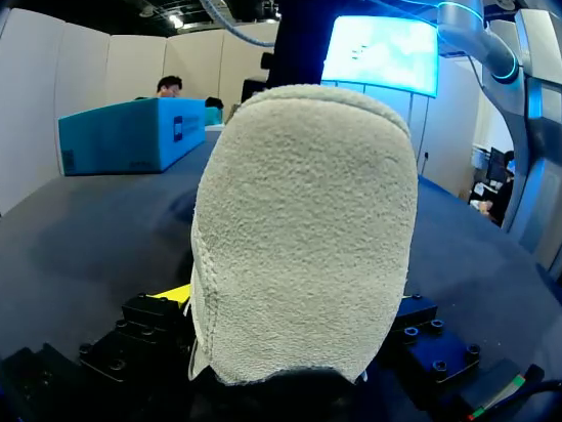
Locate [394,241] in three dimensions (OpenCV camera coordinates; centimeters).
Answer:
(2.7, 0.7, 4.6)

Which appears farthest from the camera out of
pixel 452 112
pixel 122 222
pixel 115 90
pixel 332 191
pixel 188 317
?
pixel 452 112

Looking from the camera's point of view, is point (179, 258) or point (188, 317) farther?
point (179, 258)

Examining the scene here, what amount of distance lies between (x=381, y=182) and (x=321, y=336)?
3.9cm

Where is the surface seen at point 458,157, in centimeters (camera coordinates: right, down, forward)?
(224.3, -65.3, 199.7)

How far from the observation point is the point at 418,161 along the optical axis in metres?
2.100

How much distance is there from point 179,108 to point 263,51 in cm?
207.9

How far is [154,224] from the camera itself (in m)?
0.206

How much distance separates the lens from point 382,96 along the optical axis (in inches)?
70.91

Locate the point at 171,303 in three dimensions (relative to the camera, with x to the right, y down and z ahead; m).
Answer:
(-0.042, 0.036, 0.070)

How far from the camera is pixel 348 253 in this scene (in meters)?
0.045

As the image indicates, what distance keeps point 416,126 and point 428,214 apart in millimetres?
2309

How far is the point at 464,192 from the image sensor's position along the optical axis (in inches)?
83.52

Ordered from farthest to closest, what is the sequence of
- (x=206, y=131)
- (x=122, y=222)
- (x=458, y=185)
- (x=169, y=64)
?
(x=458, y=185), (x=169, y=64), (x=206, y=131), (x=122, y=222)

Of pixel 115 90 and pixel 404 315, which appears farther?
pixel 115 90

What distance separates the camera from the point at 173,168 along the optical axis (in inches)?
15.28

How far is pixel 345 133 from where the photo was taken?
42mm

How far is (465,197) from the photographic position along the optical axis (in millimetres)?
2102

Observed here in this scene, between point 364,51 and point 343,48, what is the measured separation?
19.7 centimetres

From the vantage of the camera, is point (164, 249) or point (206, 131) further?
point (206, 131)

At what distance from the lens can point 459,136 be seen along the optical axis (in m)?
1.893

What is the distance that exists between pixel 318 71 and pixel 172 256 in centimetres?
19.3

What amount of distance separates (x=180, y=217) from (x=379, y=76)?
176.4cm
